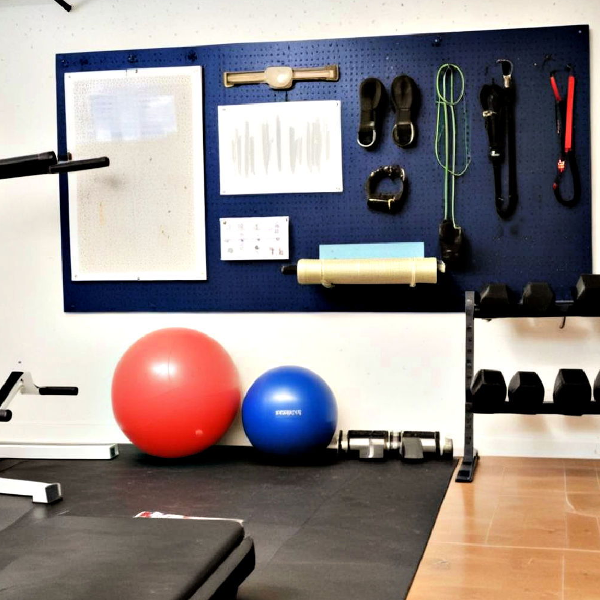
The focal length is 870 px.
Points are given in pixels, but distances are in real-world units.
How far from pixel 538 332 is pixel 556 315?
506 mm

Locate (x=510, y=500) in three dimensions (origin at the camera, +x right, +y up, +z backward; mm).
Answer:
(850, -809, -3489)

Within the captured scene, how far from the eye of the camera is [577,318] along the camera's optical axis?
13.9ft

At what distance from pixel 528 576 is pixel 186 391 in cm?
194

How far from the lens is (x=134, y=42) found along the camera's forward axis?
462 centimetres

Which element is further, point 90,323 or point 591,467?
point 90,323

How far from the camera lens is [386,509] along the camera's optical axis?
11.2 ft

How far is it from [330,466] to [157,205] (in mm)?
1641

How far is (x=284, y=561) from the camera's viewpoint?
282cm

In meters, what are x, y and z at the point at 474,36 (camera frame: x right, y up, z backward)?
(0.86, 1.29, -4.27)

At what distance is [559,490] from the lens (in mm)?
3631

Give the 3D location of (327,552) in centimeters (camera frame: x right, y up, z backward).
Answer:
(9, -85, -290)

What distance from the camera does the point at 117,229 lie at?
4.64m

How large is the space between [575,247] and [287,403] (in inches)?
62.3

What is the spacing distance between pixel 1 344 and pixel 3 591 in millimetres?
3089

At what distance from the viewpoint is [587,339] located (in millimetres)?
4234

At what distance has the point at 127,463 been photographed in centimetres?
432

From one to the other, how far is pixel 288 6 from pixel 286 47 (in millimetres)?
206

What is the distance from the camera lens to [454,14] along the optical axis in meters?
4.30
